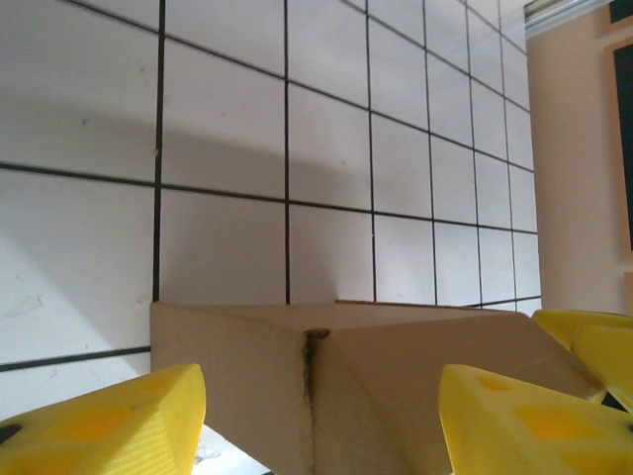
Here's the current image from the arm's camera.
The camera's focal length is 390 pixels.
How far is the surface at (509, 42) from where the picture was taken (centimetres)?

60.8 centimetres, roughly.

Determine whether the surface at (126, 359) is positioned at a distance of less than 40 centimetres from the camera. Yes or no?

Yes

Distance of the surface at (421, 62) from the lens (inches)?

Estimated at 17.5 inches.

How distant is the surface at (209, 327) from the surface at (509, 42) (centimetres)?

They're about 65.6 centimetres apart.

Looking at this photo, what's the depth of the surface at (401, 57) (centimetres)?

It's about 42.0 centimetres away.

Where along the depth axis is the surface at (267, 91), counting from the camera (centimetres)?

The surface at (267, 91) sits about 30.4 centimetres away.

